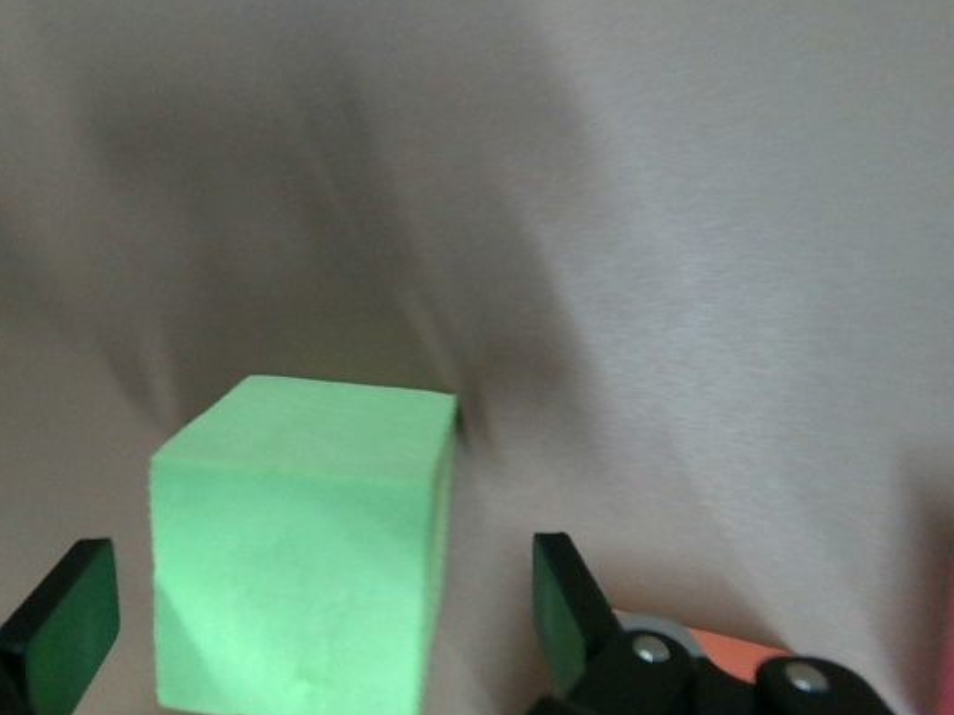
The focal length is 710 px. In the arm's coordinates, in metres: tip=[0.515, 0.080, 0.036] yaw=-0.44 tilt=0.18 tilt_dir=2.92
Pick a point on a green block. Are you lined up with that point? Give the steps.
Green block: at (300, 564)
Going straight down, the gripper lands at: (327, 543)
Gap right in the image ≈ 0.001 m
Gap up in the image ≈ 0.009 m (measured in the arm's xy plane; from this camera angle, the point appears below the landing spot)
Image right, in the arm's axes = (cos(yaw), sin(yaw)) = (cos(-0.44), sin(-0.44)) = (0.905, -0.426)
Image up, in the arm's axes = (-sin(yaw), cos(yaw)) = (0.426, 0.905)
Move = gap right × image right + gap up × image up = 0.001 × (0.905, -0.426) + 0.009 × (0.426, 0.905) = (0.005, 0.008) m
New position = tip + move = (0.515, 0.080) + (0.005, 0.008) = (0.520, 0.088) m
Distance to move = √(0.005² + 0.008²) = 0.009 m
Lined up (within 0.02 m)? 0.009 < 0.02, so yes
